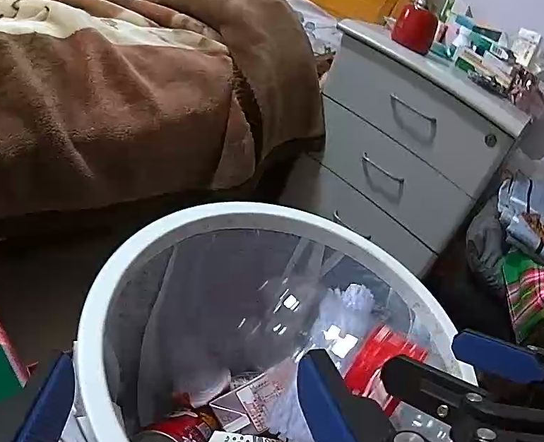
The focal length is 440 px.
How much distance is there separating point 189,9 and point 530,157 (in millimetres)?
802

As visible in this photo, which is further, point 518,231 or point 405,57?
point 405,57

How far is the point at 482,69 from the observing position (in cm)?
80.4

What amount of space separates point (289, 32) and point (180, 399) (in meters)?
0.673

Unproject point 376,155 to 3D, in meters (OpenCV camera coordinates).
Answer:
(0.208, -0.127, 0.833)

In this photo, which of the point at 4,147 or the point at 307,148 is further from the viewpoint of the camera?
the point at 307,148

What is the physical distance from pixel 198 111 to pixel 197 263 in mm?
444

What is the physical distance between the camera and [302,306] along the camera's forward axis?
34.2 cm

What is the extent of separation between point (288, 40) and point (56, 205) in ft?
1.652

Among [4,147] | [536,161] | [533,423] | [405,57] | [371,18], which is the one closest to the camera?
[533,423]

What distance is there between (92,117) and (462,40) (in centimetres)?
80.0

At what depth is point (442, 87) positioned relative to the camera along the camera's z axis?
2.299ft

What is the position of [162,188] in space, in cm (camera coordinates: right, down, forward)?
(-17.5, -5.4, 68.6)

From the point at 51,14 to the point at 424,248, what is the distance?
2.580 feet

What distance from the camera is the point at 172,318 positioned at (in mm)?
299

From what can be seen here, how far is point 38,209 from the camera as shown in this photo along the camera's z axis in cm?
52.8

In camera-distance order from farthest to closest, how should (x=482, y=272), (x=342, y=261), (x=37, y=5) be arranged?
(x=37, y=5) > (x=482, y=272) > (x=342, y=261)

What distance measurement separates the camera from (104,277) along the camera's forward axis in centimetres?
21.1

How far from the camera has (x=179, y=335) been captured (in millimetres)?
310

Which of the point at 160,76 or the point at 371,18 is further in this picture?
the point at 371,18

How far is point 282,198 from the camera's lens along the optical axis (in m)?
1.008

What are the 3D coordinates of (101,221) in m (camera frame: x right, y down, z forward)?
(-0.258, -0.001, 0.625)

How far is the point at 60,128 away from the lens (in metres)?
0.517
